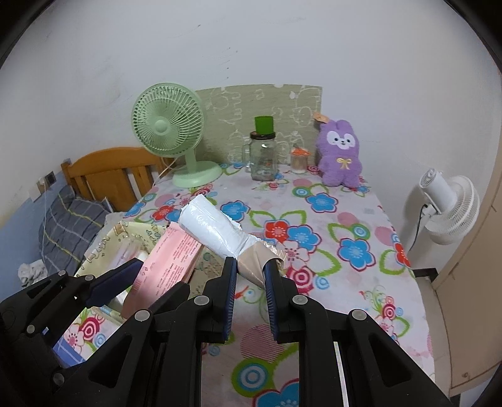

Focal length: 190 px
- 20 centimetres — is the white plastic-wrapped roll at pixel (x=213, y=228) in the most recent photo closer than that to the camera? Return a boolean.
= True
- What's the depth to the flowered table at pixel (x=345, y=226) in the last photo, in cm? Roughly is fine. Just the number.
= 38
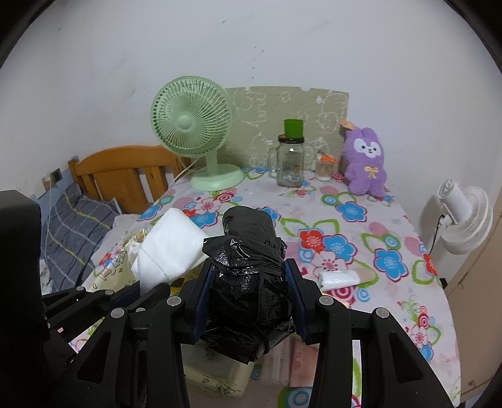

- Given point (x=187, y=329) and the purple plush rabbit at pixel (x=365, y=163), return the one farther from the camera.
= purple plush rabbit at pixel (x=365, y=163)
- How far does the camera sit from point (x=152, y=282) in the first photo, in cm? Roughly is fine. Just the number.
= 12
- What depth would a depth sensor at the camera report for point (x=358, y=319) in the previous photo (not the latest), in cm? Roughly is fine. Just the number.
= 6
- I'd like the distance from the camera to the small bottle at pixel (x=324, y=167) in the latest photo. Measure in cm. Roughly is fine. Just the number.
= 53
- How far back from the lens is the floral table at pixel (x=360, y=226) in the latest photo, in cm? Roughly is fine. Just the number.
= 38
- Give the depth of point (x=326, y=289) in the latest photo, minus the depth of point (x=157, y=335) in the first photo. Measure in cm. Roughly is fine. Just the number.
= 19
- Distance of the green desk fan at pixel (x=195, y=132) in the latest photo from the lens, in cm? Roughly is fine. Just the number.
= 41
